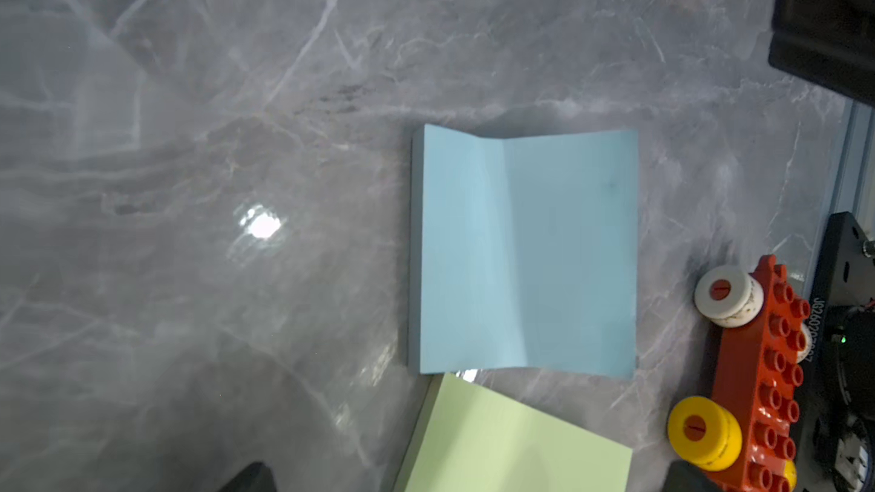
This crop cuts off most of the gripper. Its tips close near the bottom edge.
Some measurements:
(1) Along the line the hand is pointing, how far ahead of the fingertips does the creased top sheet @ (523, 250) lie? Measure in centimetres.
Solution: Close to 7.1 cm.
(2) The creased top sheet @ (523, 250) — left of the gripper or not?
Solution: No.
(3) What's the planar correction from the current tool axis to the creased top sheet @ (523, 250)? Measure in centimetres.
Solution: Shift 1.9 cm to the right and 2.2 cm up.
